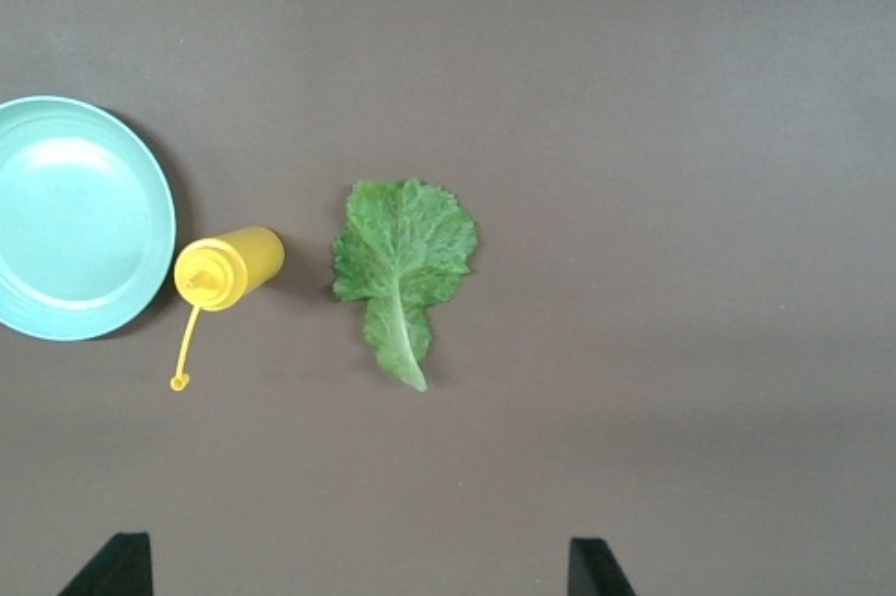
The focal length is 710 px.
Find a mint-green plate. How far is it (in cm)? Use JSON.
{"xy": [56, 219], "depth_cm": 59.1}
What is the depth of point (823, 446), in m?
0.620
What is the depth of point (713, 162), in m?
0.578
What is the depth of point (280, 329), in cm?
61.2
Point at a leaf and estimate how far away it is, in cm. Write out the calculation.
Pixel: (406, 242)
Edges: (368, 341), (427, 183)
Size in the image = sqrt((427 - 368)^2 + (341 - 183)^2) = 169 px
Physical size ≈ 13.9 cm
Depth = focal length * physical size / size in the image = 710 * 13.9 / 169 = 58.4 cm
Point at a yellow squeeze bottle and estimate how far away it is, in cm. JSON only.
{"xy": [219, 270], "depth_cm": 44.9}
